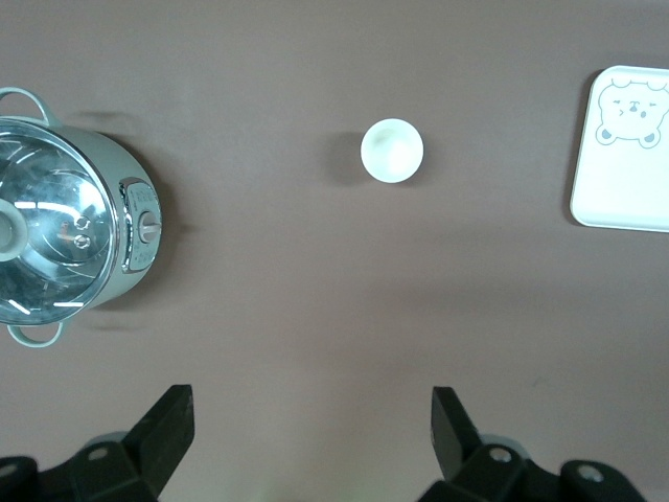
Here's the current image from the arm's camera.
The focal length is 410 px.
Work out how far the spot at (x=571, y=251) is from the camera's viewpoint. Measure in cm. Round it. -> 61 cm
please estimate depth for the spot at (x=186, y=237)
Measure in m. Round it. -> 0.61 m
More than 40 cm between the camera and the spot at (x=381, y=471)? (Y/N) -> Y
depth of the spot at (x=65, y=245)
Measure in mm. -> 534 mm
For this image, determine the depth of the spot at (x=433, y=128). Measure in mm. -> 576 mm
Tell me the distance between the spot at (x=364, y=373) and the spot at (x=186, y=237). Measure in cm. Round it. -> 35 cm
